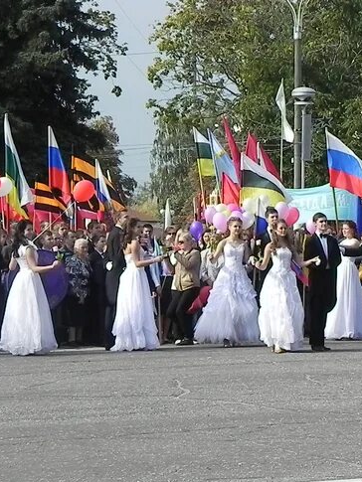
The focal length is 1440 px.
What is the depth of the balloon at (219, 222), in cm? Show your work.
Endpoints: (220, 212), (220, 232)
Physical size ≈ 29.0 cm
Size in pixels = 232 - 212 = 20 px
Depth = focal length · physical size / size in pixels = 1440 · 29.0 / 20 = 2088.0 cm
